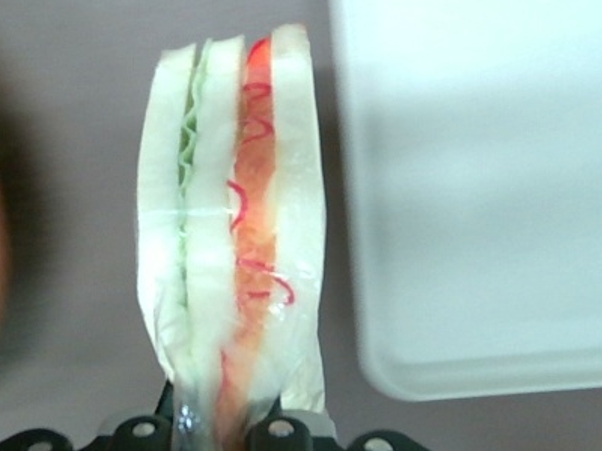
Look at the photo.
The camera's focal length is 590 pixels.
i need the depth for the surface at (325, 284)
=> about 33.9cm
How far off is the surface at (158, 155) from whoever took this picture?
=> about 14.3cm
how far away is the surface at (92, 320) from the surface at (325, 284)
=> about 14.1cm
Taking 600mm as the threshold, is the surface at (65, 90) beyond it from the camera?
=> no
